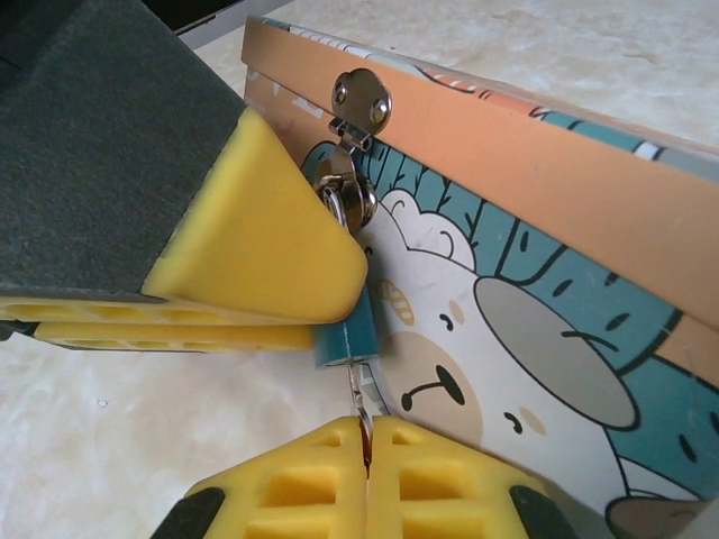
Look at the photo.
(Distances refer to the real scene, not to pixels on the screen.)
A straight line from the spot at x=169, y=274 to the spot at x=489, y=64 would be 37.9 centimeters long.
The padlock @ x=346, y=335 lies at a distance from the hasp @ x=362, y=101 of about 5.0 centimeters.
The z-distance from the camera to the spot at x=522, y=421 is 7.3 centimeters.
